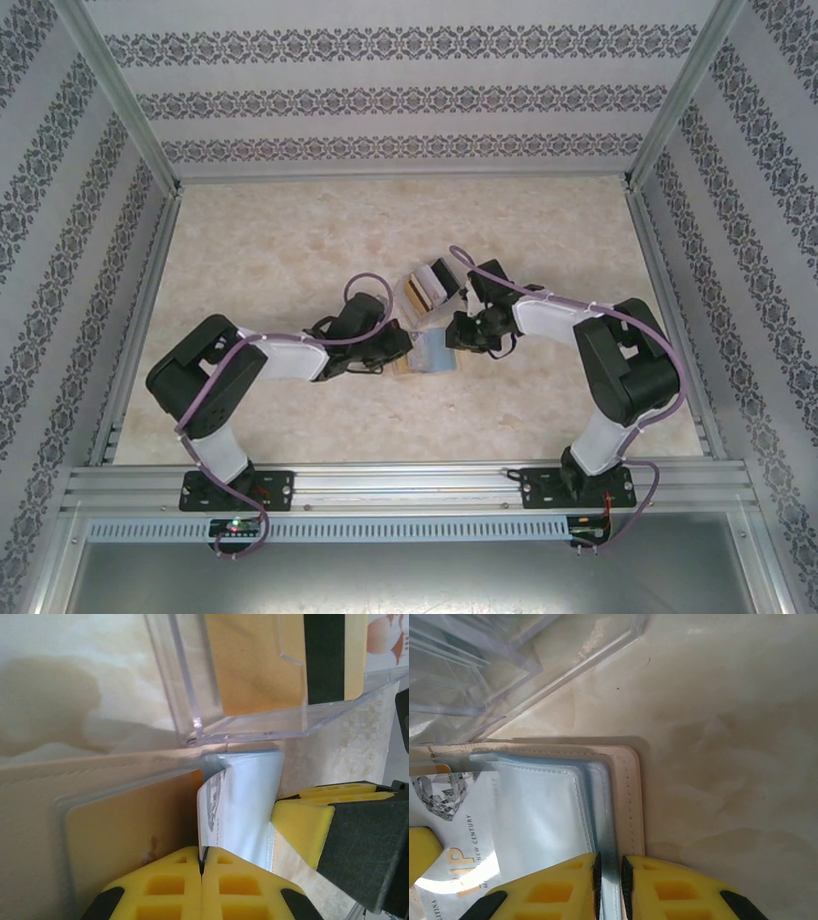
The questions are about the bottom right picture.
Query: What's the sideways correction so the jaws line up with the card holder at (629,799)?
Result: right 5 mm
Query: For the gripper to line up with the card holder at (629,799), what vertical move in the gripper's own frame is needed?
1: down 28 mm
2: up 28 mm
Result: 2
